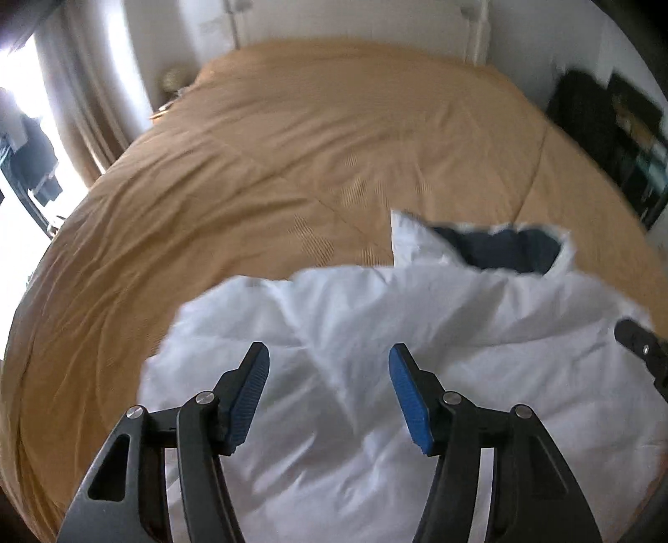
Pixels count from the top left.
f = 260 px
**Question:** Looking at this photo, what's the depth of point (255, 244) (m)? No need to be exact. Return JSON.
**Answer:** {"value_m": 0.27}

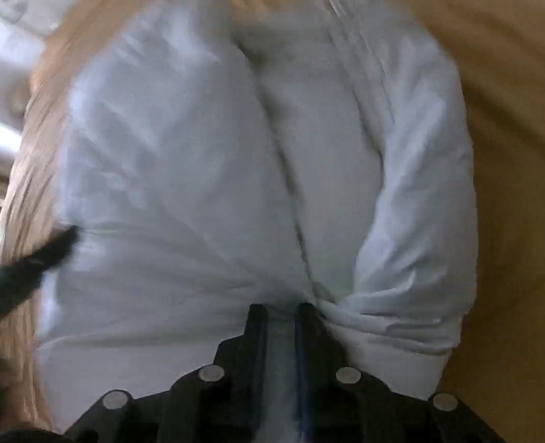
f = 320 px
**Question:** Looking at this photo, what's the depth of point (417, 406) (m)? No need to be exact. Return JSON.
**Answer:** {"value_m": 0.06}

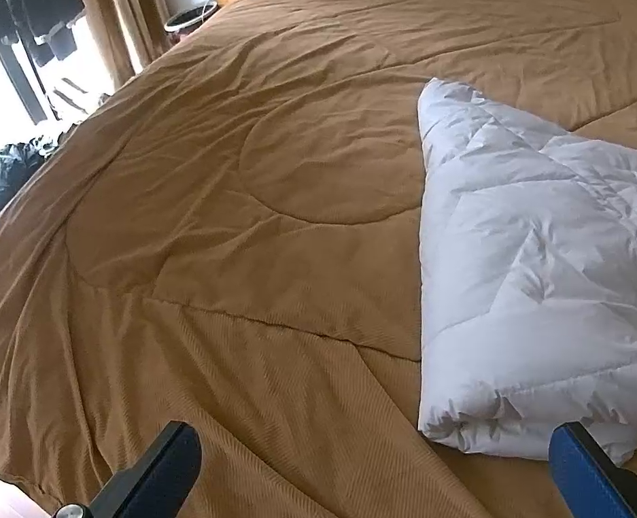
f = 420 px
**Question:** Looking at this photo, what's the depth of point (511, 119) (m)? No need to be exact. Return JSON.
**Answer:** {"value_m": 0.42}

